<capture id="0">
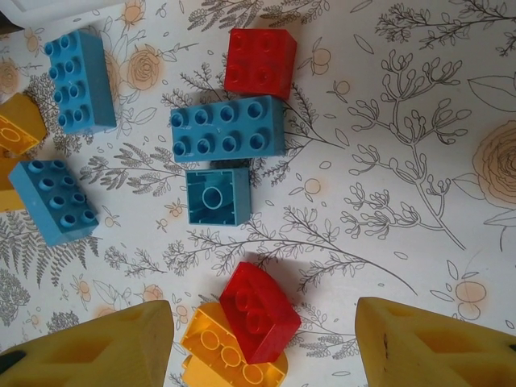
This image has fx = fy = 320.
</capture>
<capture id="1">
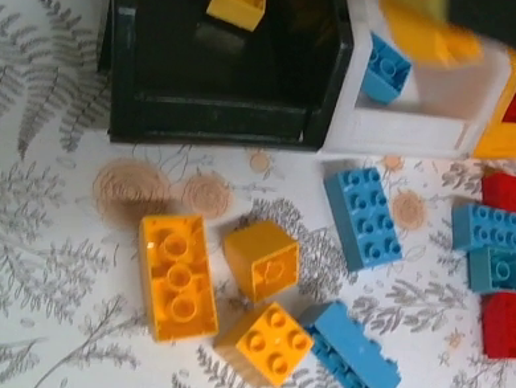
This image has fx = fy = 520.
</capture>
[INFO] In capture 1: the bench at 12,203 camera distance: 25.3 centimeters
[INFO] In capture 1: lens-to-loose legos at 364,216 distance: 32.9 centimeters
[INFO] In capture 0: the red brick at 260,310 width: 3.8 centimeters
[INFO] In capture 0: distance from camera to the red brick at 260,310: 17.2 centimeters
